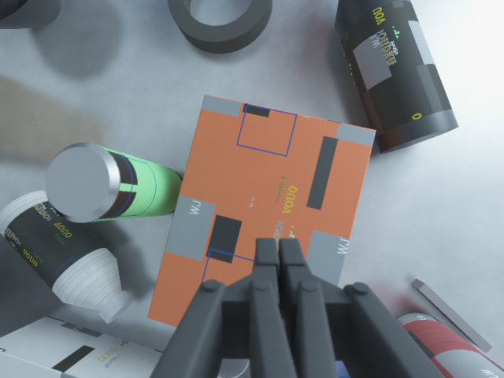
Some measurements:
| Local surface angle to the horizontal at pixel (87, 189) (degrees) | 0 |
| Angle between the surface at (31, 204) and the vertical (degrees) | 43 |
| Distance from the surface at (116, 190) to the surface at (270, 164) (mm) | 117 |
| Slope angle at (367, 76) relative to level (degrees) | 60 |
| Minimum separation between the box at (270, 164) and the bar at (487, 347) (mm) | 82 |
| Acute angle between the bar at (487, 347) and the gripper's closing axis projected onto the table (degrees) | 44 |
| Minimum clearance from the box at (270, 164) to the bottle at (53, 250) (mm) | 36 |
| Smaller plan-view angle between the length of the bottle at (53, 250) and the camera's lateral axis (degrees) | 43 |
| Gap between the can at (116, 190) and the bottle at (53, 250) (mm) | 52 |
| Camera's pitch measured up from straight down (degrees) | 7 |
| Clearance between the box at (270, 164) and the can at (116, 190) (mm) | 17 |
